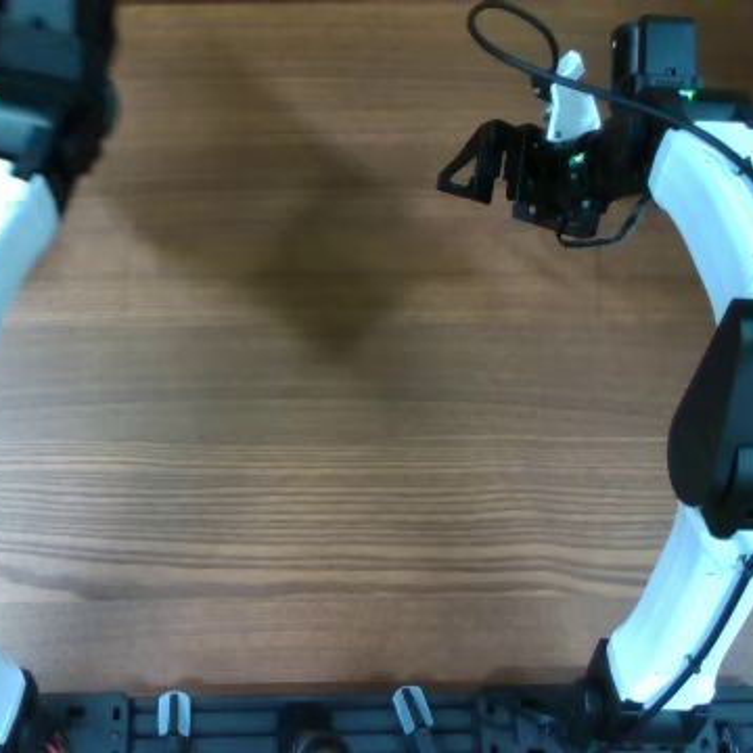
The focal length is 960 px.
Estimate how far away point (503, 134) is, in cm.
80.6
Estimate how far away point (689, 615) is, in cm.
60.5
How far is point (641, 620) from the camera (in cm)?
66.1
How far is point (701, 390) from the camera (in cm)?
53.4
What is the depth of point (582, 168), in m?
0.77
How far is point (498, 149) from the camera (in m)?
0.80
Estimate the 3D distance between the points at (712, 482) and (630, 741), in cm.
27.6
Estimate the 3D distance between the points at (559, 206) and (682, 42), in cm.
15.7
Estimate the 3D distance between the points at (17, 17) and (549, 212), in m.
0.49
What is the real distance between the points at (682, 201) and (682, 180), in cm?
1.3
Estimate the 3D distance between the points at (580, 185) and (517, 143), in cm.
6.5
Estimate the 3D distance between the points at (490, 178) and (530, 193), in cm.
3.6
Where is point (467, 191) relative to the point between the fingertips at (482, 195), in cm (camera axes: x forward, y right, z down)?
-8.1, -3.1, 1.2
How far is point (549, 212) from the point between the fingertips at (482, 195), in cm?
9.0
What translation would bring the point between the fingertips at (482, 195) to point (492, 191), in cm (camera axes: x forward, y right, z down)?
-9.1, -1.1, 1.4
